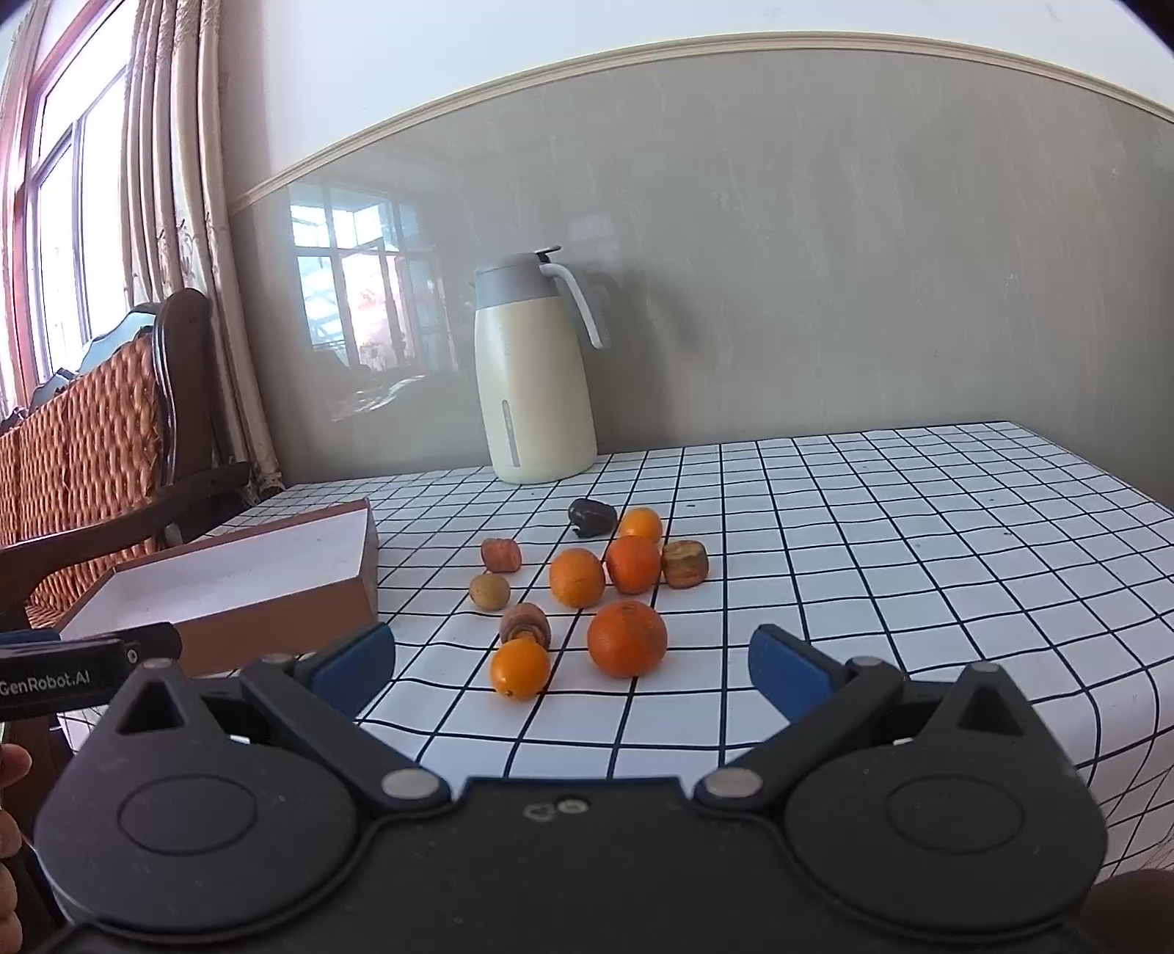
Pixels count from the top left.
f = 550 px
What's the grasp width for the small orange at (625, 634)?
It measures about 4 centimetres.
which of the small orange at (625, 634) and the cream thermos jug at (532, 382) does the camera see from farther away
I'd go with the cream thermos jug.
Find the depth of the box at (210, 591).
Close to 47 centimetres.
